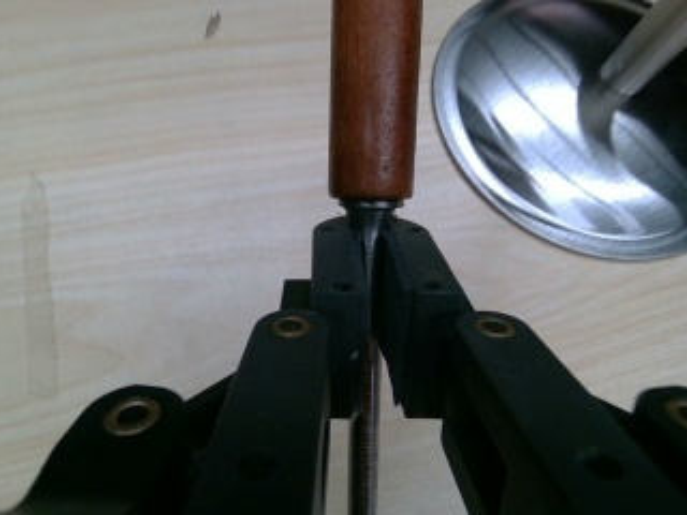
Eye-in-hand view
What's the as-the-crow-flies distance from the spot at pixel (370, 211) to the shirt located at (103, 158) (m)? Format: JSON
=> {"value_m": null}
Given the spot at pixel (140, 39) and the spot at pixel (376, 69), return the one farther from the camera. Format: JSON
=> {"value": "spot at pixel (140, 39)"}
